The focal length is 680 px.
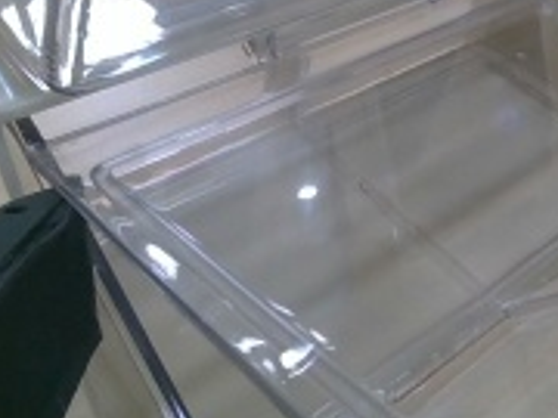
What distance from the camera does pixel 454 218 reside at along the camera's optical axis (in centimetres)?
25.9

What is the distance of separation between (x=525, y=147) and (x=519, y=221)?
4.5 centimetres

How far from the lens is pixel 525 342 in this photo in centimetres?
22.4

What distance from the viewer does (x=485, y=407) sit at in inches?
8.17

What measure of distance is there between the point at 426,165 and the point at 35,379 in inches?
8.63

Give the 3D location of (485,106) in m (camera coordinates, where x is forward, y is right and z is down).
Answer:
(0.305, 0.094, -0.047)

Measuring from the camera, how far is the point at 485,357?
0.219 m

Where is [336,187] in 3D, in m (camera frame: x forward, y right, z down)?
(0.264, 0.022, -0.009)

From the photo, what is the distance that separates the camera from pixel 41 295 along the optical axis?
3.16 inches

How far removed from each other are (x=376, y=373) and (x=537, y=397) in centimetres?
5.1

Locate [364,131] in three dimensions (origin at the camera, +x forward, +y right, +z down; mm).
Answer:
(286, 36, -33)

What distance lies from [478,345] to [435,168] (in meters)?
0.082

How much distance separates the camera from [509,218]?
261 millimetres

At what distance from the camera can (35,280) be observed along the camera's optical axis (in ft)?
0.259

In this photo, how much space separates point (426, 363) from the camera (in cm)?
21.5

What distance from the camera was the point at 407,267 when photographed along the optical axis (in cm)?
24.1

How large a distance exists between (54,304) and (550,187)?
0.237 meters
